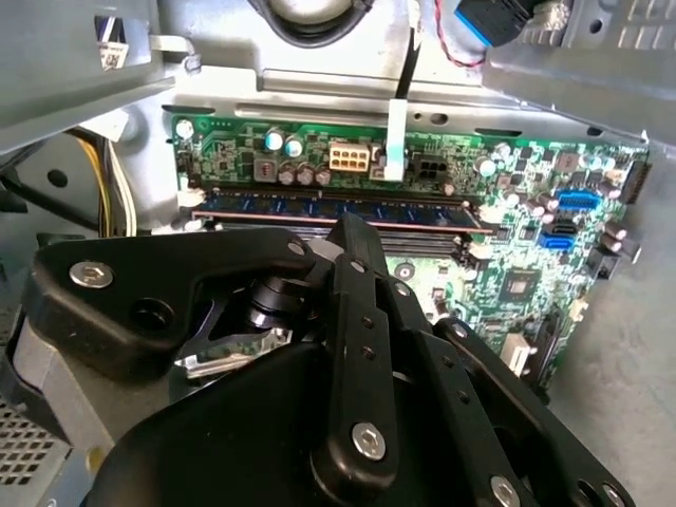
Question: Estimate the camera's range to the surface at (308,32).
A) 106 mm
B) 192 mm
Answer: B) 192 mm

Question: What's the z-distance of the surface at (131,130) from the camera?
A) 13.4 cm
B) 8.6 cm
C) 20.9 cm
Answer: C) 20.9 cm

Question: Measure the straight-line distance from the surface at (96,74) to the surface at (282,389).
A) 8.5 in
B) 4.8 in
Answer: B) 4.8 in

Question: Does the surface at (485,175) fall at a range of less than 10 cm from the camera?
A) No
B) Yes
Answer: A) No

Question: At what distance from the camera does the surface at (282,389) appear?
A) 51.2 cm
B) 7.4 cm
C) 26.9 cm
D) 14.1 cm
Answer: B) 7.4 cm

